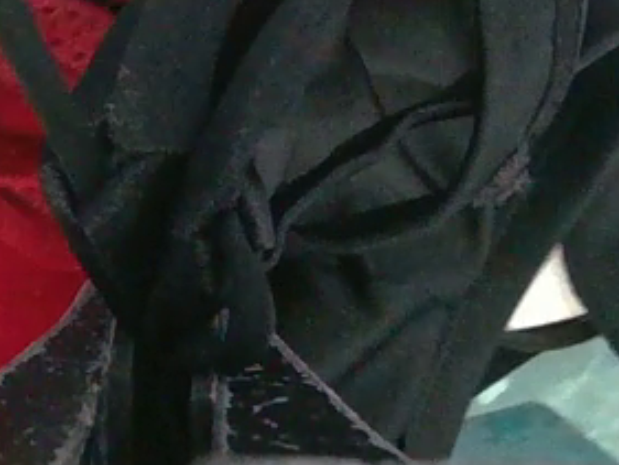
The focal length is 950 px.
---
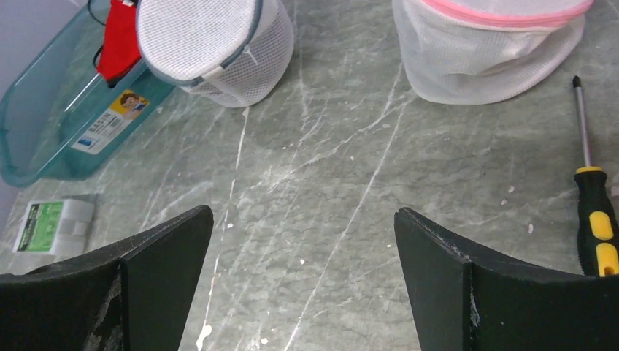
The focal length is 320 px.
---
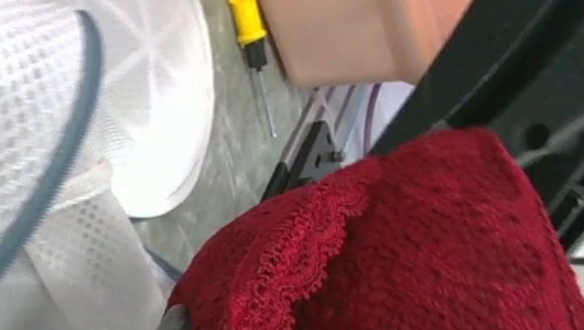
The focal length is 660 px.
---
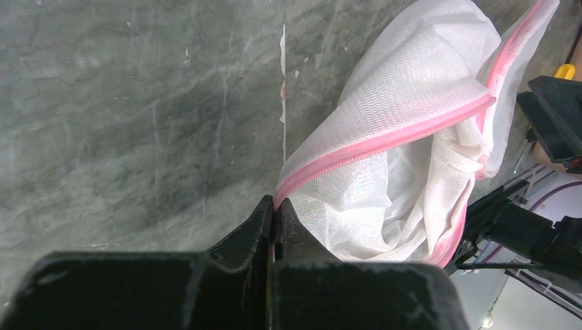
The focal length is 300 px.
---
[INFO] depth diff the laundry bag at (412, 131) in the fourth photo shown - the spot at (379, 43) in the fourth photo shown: -1.7 inches
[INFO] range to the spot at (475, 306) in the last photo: 26.1 inches
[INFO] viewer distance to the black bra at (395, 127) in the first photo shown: 5.4 inches
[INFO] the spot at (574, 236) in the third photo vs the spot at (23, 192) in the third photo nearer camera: the spot at (23, 192) in the third photo
